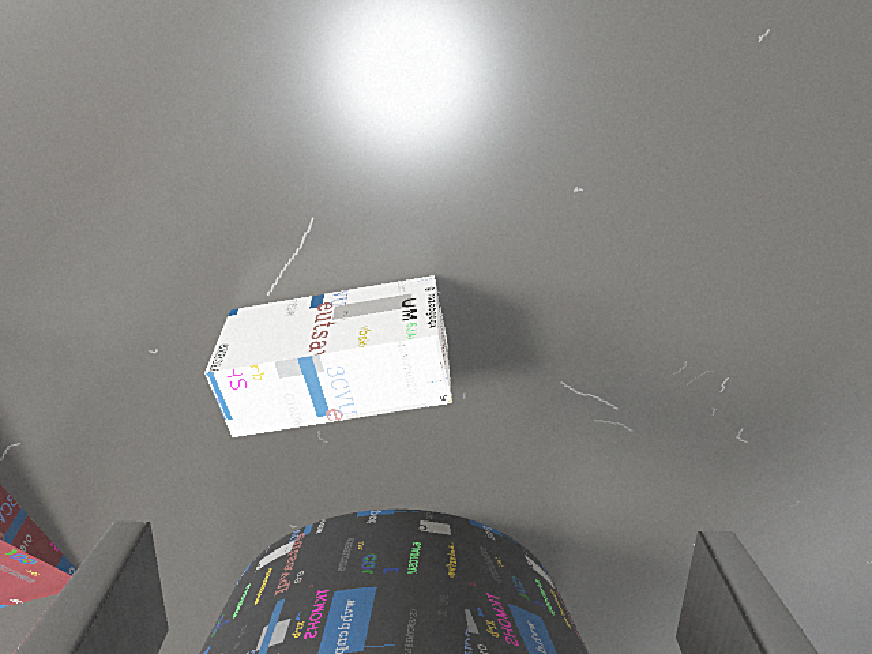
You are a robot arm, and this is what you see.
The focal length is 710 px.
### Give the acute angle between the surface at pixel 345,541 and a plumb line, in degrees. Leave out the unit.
13

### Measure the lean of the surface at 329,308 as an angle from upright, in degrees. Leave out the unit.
0

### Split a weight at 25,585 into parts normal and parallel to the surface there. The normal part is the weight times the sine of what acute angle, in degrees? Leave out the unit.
72

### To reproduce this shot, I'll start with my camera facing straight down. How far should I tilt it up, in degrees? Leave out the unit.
33

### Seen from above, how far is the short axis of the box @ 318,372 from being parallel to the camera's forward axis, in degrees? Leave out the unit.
10

